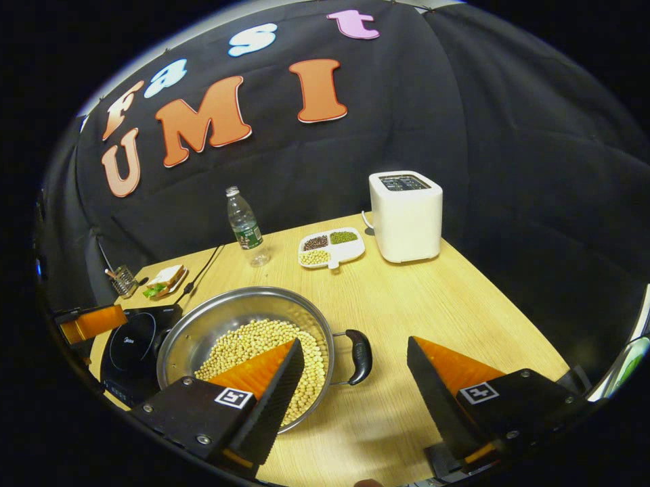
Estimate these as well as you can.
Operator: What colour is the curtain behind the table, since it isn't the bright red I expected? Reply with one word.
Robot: Black
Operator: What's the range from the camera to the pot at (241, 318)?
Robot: 33.0 centimeters
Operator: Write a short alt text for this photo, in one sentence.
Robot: A gripper with two orange-and-black fingers reaches over a wooden table set with kitchen items in front of a dark curtain with colourful letters.
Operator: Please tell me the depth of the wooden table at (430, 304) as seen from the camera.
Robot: 30.1 centimeters
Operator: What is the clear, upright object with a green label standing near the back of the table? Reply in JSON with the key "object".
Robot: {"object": "plastic bottle"}
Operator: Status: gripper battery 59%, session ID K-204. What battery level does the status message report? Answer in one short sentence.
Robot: The gripper battery is at 59%.
